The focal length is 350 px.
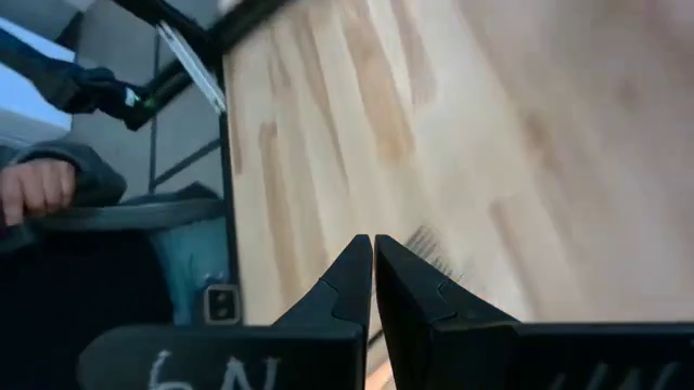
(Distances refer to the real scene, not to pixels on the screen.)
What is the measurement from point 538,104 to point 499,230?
0.115m

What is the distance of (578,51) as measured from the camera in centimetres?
29.7

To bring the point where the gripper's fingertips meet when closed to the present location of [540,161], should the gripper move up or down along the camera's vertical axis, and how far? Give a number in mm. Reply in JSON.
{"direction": "up", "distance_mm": 46}

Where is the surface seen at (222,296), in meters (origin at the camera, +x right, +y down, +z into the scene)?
(-0.153, 0.128, 0.442)

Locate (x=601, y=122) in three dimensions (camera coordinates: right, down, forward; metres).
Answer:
(0.202, -0.056, 0.275)

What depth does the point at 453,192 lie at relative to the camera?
1.083 feet

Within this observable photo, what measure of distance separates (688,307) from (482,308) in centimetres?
25.7

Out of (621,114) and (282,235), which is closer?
(621,114)

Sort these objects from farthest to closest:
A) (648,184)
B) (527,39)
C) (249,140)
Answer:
(249,140) → (527,39) → (648,184)

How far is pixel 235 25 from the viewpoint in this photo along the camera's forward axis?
597 mm

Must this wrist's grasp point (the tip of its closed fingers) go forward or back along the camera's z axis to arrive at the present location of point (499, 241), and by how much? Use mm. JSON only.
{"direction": "forward", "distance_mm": 188}

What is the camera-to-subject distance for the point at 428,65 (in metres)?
0.379

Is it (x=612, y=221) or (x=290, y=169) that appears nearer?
(x=612, y=221)

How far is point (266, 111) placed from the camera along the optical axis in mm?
521

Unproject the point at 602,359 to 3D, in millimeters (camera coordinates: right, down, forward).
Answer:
(26, 17, 35)

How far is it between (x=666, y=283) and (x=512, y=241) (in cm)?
9.8

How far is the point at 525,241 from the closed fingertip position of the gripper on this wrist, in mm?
224

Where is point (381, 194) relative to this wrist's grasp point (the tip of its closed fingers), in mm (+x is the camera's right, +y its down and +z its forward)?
(28, -18, 265)

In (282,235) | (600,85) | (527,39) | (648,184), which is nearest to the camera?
(648,184)

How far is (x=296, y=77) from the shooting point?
1.644 ft

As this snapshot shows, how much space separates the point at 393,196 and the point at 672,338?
33.1 cm

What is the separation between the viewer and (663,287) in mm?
232

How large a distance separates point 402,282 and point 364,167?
32.4 cm

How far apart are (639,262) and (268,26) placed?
1.868 feet

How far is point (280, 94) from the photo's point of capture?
0.512m

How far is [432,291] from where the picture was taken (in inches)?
2.74

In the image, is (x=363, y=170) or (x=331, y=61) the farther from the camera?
(x=331, y=61)
